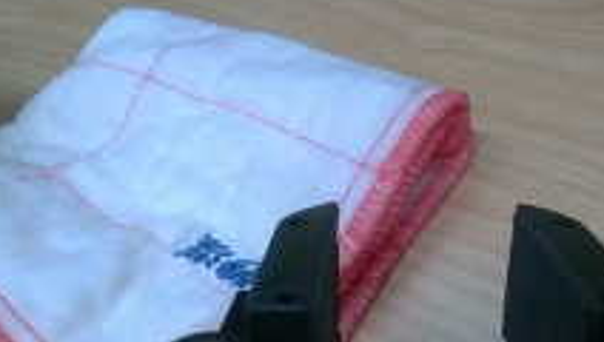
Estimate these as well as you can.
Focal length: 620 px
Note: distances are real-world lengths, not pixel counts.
The Euclidean distance from pixel [554, 223] to pixel [460, 138] measures 0.091 meters.
The estimated distance from pixel [81, 260] to pixel [548, 269] is 0.122 meters.
The camera is separated from pixel [84, 4] by 0.321 meters.
Pixel [397, 320] sits 0.150 meters from the camera.
Judging by eye, pixel [548, 269] is 0.078 meters from the camera.
Relative to the camera, pixel [554, 223] sits at a depth of 0.084 meters.
The distance from pixel [84, 4] to pixel [78, 29] is 0.024 meters.
Ranking pixel [81, 260] and pixel [78, 29] by depth, the farther comes out as pixel [78, 29].
